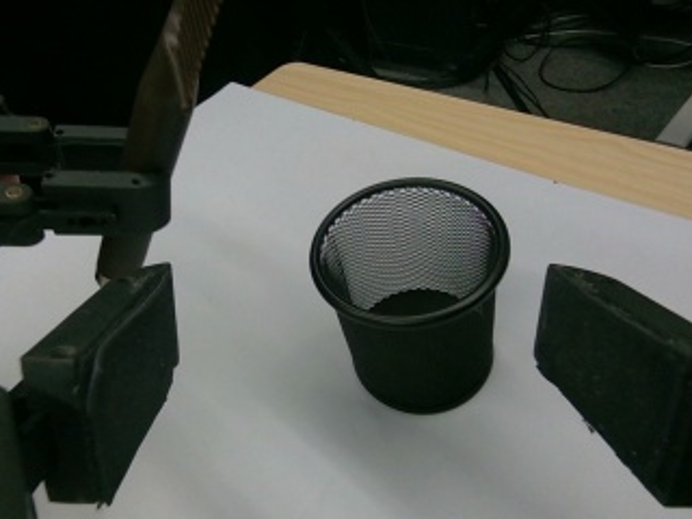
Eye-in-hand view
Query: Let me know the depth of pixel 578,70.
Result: 155.0 centimeters
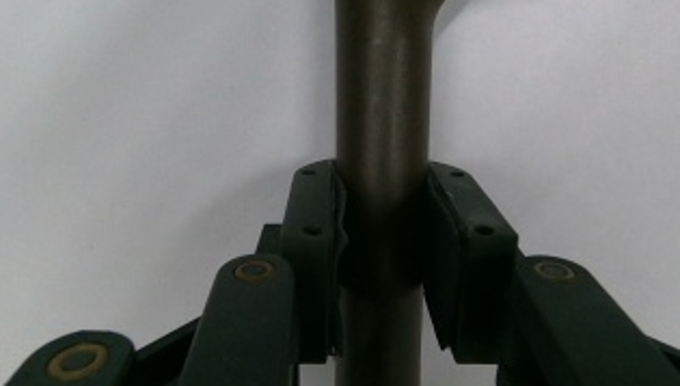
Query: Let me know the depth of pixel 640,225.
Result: 11.3 centimeters
